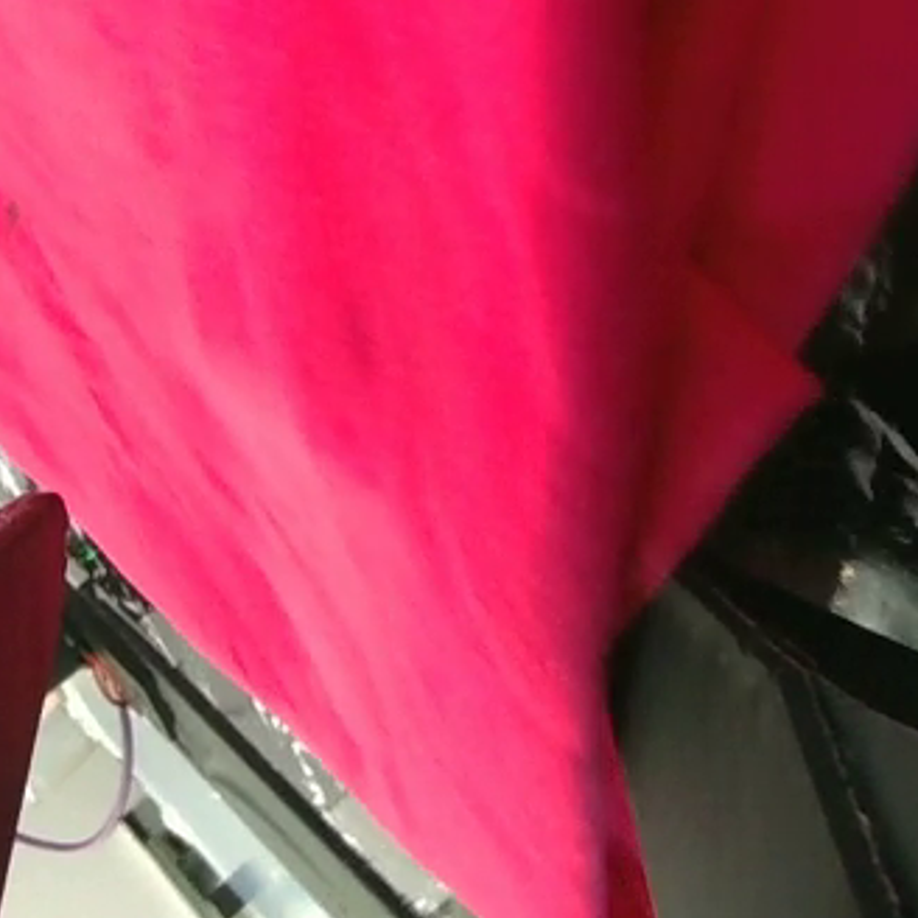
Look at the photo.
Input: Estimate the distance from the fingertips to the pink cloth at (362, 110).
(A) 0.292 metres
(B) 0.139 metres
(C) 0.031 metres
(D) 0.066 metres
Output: D
